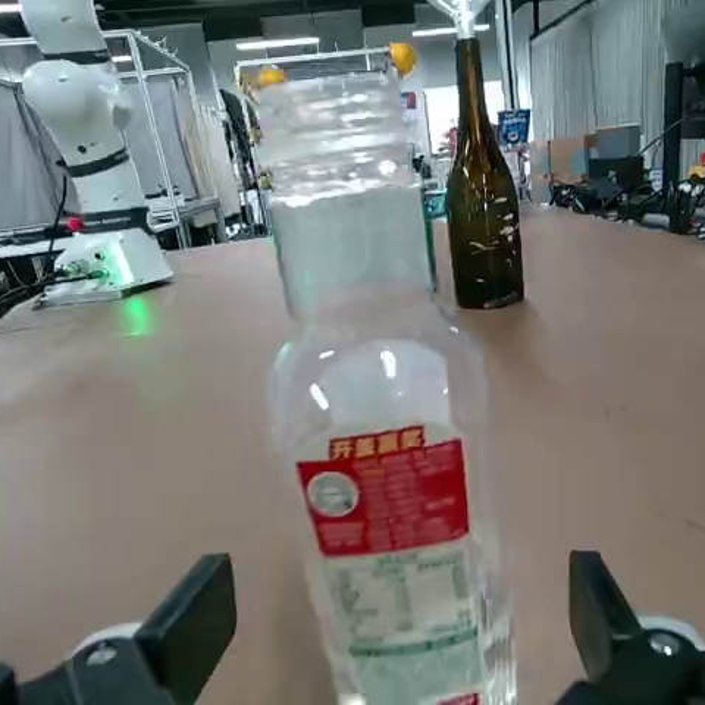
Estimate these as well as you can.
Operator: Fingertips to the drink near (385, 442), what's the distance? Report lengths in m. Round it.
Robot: The gap between the jaw tips and the drink near (385, 442) is about 0.04 metres.
